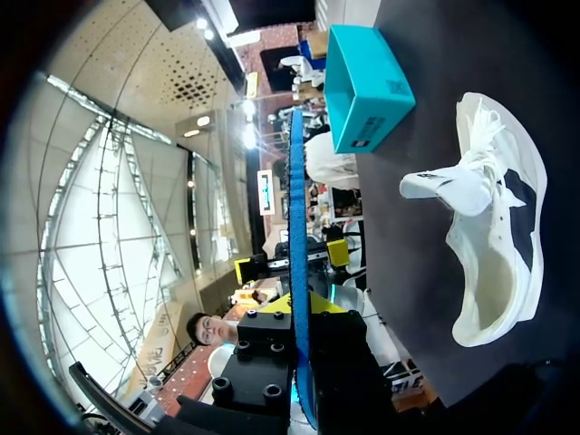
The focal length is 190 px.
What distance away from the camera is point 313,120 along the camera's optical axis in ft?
13.17

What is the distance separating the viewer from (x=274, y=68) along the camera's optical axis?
4088 millimetres

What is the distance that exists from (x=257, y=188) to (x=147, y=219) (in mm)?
3632

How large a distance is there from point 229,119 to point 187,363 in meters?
6.61

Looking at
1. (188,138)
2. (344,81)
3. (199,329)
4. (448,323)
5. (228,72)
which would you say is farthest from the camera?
(188,138)

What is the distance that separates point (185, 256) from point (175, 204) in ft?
5.03

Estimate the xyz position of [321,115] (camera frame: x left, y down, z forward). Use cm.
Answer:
(-43.2, -252.7, 396.7)

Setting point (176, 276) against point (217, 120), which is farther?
point (217, 120)

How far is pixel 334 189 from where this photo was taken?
103.54 inches

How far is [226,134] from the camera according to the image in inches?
211.00

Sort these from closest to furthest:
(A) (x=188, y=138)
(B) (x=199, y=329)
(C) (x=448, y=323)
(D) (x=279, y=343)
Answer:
(D) (x=279, y=343) < (C) (x=448, y=323) < (B) (x=199, y=329) < (A) (x=188, y=138)

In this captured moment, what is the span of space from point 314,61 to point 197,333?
3379 mm

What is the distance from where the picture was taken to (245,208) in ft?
20.49

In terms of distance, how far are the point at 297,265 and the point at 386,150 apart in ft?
1.87

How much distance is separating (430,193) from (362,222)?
1.41 metres

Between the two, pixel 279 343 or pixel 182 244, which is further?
pixel 182 244

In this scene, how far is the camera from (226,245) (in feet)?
20.14

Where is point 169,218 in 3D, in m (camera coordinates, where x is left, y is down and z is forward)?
(3.686, -0.118, 4.330)

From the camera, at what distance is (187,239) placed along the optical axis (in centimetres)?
494.1

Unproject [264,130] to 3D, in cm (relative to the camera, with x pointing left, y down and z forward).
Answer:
(120.3, -289.8, 536.2)

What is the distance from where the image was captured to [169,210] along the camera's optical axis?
4.39m

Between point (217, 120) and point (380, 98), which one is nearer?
point (380, 98)

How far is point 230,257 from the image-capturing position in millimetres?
6272
